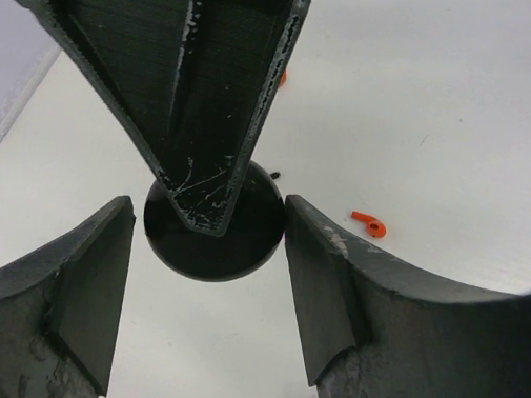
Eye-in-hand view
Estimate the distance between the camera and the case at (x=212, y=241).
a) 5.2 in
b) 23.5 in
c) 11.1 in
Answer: a)
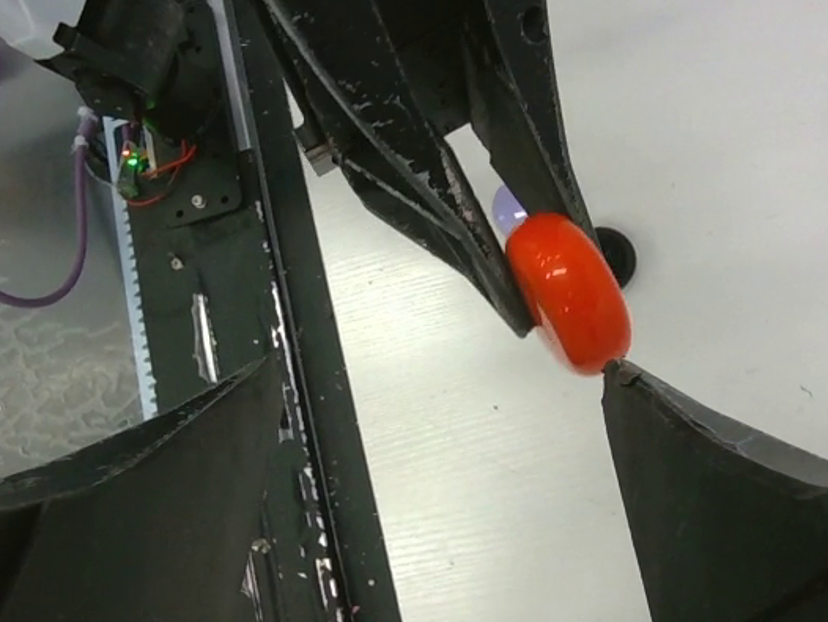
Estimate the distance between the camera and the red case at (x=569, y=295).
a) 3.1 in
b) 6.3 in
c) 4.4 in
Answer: b)
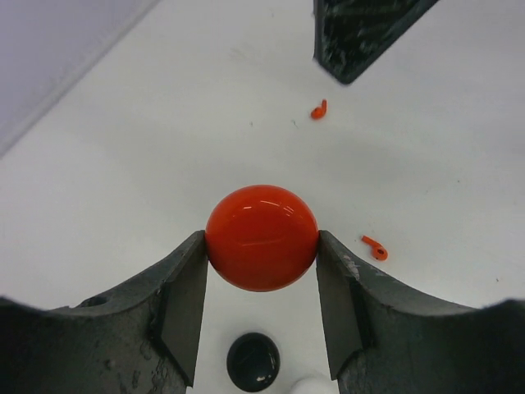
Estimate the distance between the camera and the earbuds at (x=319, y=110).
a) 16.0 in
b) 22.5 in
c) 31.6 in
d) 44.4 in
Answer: a)
